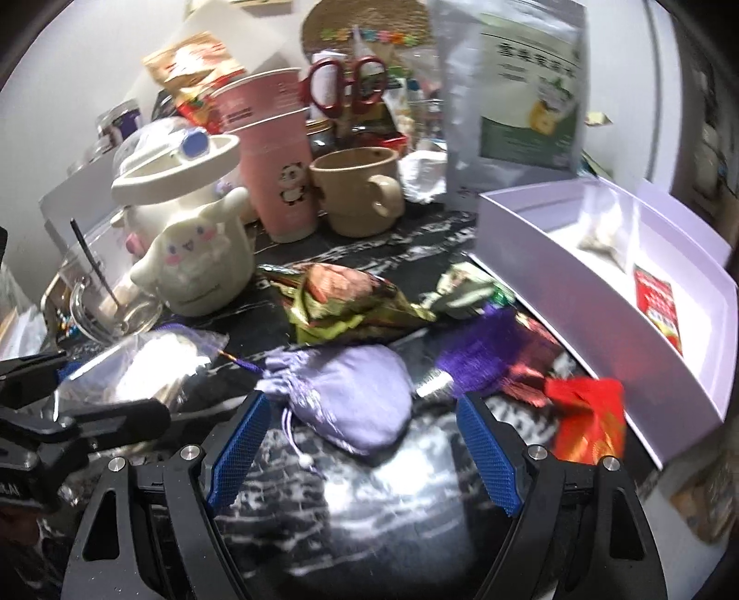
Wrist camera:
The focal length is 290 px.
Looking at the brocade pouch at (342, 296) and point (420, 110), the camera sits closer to the brocade pouch at (342, 296).
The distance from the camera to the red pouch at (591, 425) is 9.0 centimetres.
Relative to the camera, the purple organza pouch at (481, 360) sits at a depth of 14.7 centimetres.
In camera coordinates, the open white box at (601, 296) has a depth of 11.5 centimetres.
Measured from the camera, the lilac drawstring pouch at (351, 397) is 12.9 centimetres away.
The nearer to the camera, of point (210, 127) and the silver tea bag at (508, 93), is the silver tea bag at (508, 93).
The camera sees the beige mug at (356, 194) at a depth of 23.1 centimetres.
